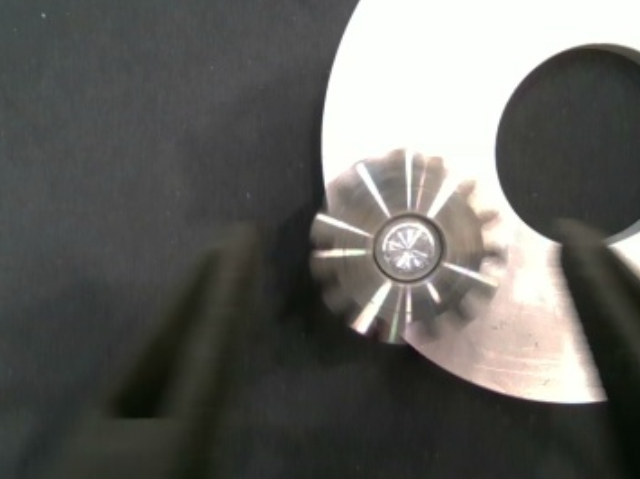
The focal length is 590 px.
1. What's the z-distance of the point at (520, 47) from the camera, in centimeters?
13.9 centimeters
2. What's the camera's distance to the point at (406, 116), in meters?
0.142 meters
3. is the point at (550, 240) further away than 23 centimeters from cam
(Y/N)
N
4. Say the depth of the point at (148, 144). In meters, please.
0.152 meters
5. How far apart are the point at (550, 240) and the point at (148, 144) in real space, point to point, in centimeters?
10.7 centimeters
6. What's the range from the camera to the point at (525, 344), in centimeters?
15.2 centimeters
